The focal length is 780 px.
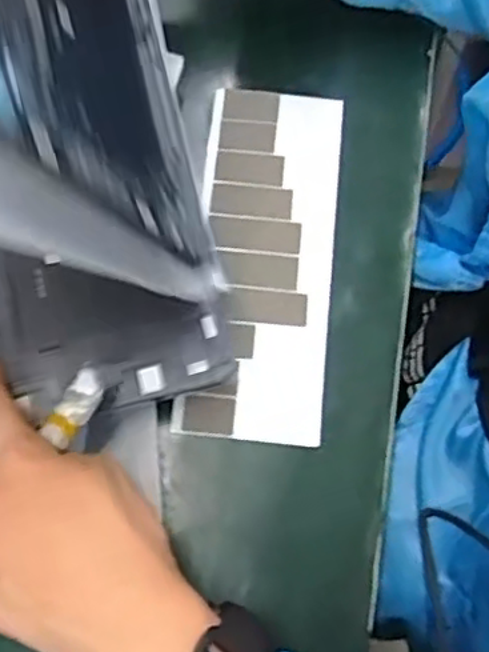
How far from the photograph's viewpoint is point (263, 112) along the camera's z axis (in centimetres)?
48.7

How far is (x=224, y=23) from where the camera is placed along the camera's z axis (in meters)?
0.51

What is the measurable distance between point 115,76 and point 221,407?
0.813 ft

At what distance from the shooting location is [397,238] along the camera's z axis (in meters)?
0.47

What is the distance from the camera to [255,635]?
38.5cm

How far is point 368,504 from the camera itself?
42.6cm

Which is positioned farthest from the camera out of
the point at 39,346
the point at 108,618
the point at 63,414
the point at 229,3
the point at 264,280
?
the point at 229,3

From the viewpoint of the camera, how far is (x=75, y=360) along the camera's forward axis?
403mm

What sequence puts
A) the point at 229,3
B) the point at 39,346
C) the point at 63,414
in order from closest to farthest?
the point at 63,414 → the point at 39,346 → the point at 229,3

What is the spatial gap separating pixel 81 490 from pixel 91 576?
36 millimetres

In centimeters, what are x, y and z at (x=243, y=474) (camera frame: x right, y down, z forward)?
(-0.1, 7.7, 41.2)

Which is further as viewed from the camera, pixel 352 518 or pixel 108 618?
pixel 352 518

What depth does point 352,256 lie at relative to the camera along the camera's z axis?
461mm

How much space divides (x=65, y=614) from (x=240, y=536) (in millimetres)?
117

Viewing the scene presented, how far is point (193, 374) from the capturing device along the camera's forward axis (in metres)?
0.41

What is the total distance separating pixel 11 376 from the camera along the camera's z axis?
1.311 feet

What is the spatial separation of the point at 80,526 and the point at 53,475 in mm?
26

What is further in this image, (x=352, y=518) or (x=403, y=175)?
(x=403, y=175)

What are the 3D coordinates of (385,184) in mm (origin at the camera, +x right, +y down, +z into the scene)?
(86, -86, 477)

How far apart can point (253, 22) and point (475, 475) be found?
0.34 m

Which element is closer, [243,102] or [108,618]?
[108,618]

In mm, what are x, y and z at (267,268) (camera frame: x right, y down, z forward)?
(13, -34, 459)

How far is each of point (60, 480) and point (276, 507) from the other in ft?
0.42
